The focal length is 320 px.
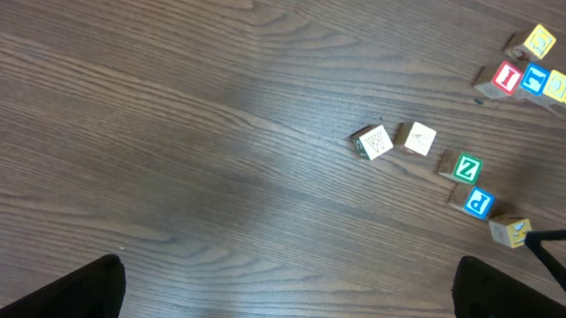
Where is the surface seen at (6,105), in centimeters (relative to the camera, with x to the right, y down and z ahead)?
(-30.0, -5.8, 33.9)

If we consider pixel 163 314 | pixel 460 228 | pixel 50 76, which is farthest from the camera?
pixel 460 228

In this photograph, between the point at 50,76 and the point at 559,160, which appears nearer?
the point at 50,76

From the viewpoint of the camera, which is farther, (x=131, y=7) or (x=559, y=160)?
(x=559, y=160)

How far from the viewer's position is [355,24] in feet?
1.210

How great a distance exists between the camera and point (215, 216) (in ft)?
1.206

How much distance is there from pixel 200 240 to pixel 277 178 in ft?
0.378

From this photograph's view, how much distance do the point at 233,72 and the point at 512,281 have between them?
33.2 centimetres

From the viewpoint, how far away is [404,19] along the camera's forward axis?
374mm

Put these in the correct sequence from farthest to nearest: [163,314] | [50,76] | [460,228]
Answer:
1. [460,228]
2. [163,314]
3. [50,76]

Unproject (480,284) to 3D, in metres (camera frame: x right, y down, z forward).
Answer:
(0.051, 0.033, 0.081)

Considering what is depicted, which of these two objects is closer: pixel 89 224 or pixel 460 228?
pixel 89 224

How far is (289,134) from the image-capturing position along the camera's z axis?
0.369 metres

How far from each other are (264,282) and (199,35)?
0.298m

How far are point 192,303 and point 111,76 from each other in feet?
0.906

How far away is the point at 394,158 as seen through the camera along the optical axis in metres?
0.383

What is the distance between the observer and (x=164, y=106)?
355 millimetres

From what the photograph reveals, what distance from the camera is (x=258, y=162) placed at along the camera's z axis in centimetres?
36.8

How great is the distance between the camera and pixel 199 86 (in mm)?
357

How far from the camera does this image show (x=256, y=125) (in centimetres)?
36.5

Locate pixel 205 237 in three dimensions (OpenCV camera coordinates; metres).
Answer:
(-0.091, 0.092, 0.368)

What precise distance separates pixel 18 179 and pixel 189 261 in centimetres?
20.8

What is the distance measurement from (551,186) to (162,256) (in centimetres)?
50.1
